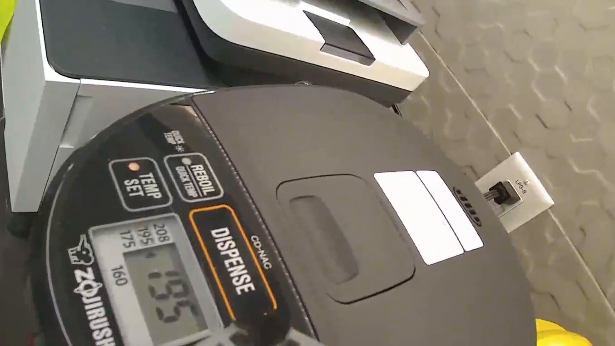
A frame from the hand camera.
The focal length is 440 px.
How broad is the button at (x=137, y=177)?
About 1.7 centimeters across.
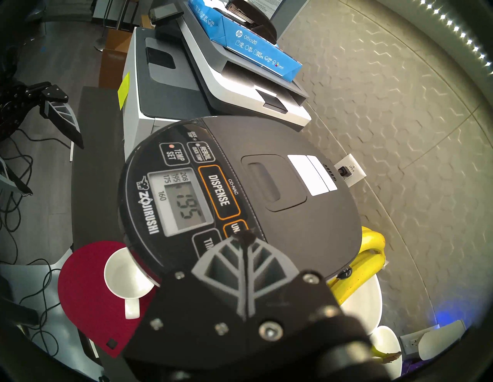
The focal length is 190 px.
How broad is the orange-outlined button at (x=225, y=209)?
About 1.7 centimeters across.
